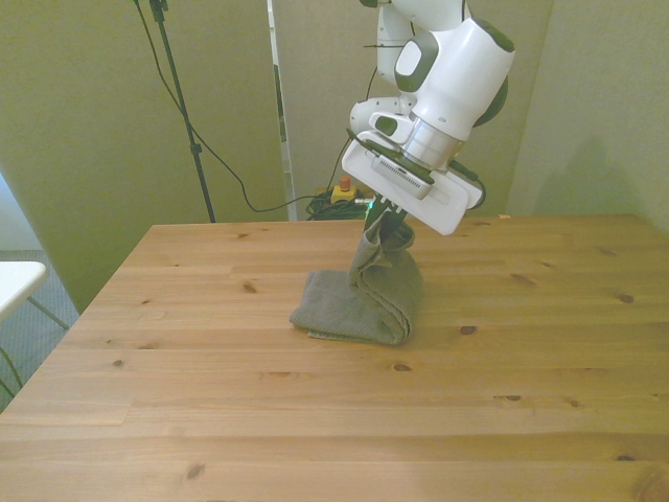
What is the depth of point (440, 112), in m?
0.53
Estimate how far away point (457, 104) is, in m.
0.51
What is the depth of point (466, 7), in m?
0.69
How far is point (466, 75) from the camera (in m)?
0.50
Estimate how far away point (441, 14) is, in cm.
69.1
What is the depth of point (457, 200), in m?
0.57
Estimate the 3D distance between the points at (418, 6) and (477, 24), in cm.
24.8
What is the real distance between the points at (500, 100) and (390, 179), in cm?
20.3
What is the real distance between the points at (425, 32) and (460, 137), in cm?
16.1
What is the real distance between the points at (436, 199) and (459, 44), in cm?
19.7
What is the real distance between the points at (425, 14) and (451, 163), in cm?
30.9
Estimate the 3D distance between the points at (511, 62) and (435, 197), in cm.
19.0
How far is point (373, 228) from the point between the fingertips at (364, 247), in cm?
4.3
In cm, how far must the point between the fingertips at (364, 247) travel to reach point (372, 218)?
5.8
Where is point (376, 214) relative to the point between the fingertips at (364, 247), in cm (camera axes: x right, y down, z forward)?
1.7, -5.0, -3.9
